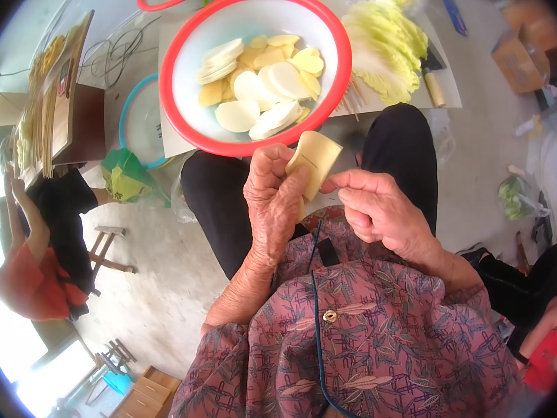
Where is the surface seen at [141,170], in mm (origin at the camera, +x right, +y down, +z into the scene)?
(-468, -126, 616)

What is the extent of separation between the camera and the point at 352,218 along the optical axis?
0.231 meters

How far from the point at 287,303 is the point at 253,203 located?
0.381 feet

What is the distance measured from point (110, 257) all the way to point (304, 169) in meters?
1.330

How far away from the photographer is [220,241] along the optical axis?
36.0 cm

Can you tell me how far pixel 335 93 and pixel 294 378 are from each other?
0.379m

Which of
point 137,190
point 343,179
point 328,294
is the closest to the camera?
point 328,294

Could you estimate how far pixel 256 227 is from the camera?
23.5 cm

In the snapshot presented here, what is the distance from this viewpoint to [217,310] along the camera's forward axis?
277mm

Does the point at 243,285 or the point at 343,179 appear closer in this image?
the point at 343,179

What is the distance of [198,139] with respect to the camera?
34.4 centimetres

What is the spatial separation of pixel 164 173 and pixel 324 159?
0.784 m

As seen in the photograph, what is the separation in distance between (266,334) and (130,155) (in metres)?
0.661

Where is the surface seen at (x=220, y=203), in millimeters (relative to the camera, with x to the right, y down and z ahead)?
(-95, -8, 343)

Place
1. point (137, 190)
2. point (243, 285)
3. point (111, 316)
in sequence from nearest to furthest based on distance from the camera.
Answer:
point (243, 285), point (137, 190), point (111, 316)

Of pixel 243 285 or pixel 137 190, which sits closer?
pixel 243 285

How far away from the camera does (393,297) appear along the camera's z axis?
20.2cm

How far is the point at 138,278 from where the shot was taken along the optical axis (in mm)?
952

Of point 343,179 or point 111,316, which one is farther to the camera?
point 111,316

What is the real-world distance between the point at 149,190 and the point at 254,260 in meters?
0.597

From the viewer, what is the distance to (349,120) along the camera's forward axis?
687 mm

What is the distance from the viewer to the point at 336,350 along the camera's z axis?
15.7 centimetres

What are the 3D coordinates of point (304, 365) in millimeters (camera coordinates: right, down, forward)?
(23, 151, 164)
